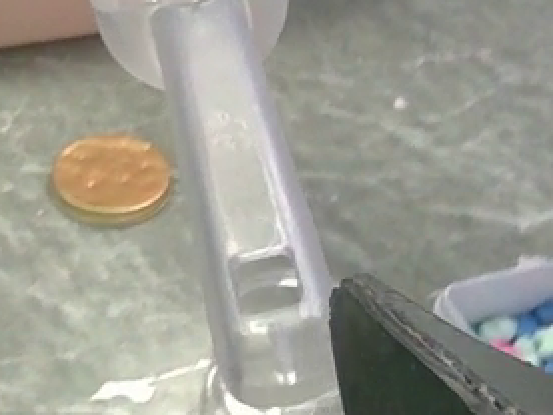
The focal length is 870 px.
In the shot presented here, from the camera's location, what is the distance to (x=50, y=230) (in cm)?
56.4

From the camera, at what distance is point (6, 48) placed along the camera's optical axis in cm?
69.9

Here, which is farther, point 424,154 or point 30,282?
point 424,154

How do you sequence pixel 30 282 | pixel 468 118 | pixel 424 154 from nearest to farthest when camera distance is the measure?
pixel 30 282, pixel 424 154, pixel 468 118

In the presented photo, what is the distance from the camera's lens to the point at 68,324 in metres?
0.51

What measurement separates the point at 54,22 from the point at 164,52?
51.2 cm

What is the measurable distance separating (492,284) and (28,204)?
0.984 feet

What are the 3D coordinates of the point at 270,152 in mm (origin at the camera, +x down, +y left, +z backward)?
(-12, 2, -189)

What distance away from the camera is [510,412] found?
0.09m

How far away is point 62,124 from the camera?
0.64m

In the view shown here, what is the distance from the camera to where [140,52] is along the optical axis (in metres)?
0.24

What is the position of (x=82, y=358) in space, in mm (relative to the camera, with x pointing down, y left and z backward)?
(88, 114, -498)

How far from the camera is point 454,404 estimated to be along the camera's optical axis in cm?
9.7

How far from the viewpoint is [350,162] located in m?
0.67

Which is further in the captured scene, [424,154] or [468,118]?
[468,118]

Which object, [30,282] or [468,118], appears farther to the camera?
[468,118]

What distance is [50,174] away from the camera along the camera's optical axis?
601 mm

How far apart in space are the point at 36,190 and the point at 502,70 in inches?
16.81

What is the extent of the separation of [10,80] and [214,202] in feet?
1.77

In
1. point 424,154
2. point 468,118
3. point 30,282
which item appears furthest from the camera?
point 468,118

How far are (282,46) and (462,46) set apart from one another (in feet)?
0.55

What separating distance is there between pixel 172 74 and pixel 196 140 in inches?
1.09

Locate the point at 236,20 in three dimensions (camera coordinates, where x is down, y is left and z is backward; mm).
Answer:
(-48, 11, -224)
